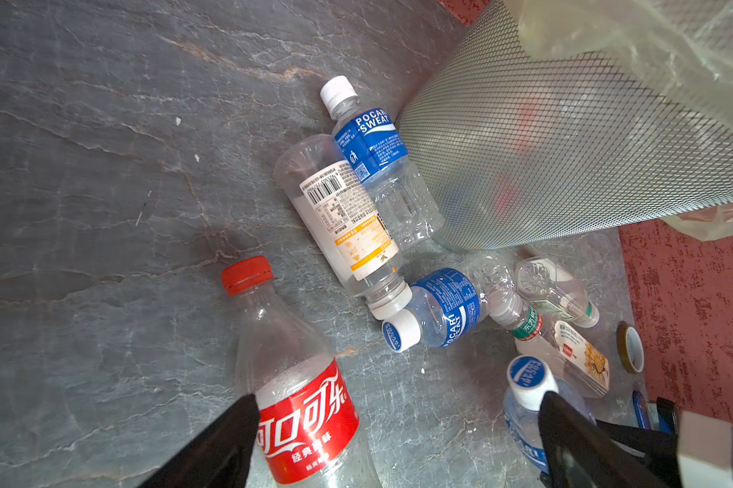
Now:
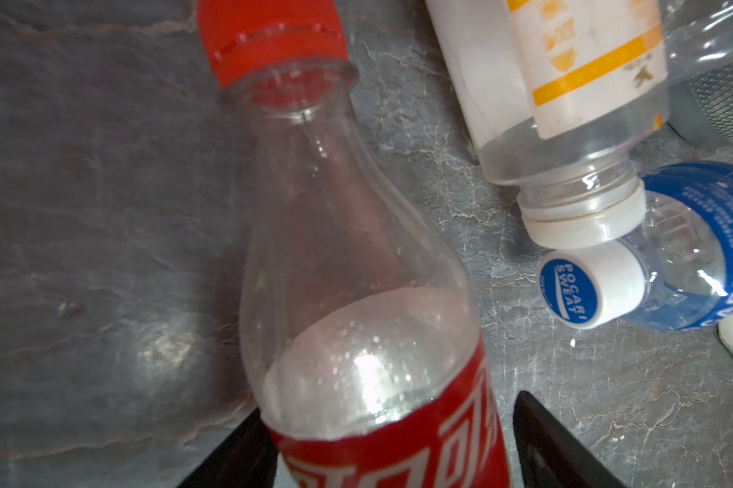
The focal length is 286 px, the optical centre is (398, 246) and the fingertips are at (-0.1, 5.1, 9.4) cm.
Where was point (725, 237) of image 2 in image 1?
[439, 299]
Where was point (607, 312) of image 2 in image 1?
[404, 340]
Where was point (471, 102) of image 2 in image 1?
[335, 267]
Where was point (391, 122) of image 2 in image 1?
[303, 278]
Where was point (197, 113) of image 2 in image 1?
[216, 293]
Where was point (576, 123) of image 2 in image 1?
[366, 274]
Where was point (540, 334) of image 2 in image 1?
[401, 368]
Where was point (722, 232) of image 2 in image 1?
[438, 298]
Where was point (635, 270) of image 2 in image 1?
[412, 320]
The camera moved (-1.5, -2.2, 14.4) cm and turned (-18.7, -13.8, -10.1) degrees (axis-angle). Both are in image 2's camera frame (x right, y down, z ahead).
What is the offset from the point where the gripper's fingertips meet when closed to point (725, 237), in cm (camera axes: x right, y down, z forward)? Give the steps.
Same point in image 1: (439, 299)
Lens distortion: small
Corrected for the turn = (439, 299) rotated by (18.7, 13.8, 10.1) degrees = (510, 218)
Shift in x = 510 - 725 = -215 px
Pixels from centre = 510 - 398 = 112 px
Depth = (focal length × move right - pixels from centre × move ahead) / shift = (286 × (-1.5) - 112 × 14.4) / (-215) = (-429 - 1612.8) / (-215) = -2041.8 / (-215) = 9.5 cm
Right of the camera = (x - centre x) × depth / focal length = (725 - 398) × 9.5 / 286 = 10.9 cm
Down from the camera = (y - centre y) × depth / focal length = (237 - 246) × 9.5 / 286 = -0.3 cm
Offset = (right, down, depth) - fingertips = (10.9, -0.3, 9.5) - (-0.1, 5.1, 9.4) = (11.0, -5.4, 0.1) cm
Would the fingertips close on that exact spot? no
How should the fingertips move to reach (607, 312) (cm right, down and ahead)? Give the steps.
Same point in image 1: (404, 340)
Lens distortion: small
Corrected for the turn = (404, 340) rotated by (18.7, 13.8, 10.1) degrees = (464, 250)
Shift in x = 464 - 607 = -143 px
Pixels from centre = 464 - 398 = 66 px
Depth = (focal length × move right - pixels from centre × move ahead) / shift = (286 × (-1.5) - 66 × 14.4) / (-143) = (-429 - 950.4) / (-143) = -1379.4 / (-143) = 9.6 cm
Right of the camera = (x - centre x) × depth / focal length = (607 - 398) × 9.6 / 286 = 7.0 cm
Down from the camera = (y - centre y) × depth / focal length = (312 - 246) × 9.6 / 286 = 2.2 cm
Offset = (right, down, depth) - fingertips = (7.0, 2.2, 9.6) - (-0.1, 5.1, 9.4) = (7.1, -2.9, 0.2) cm
Would the fingertips close on that exact spot? no
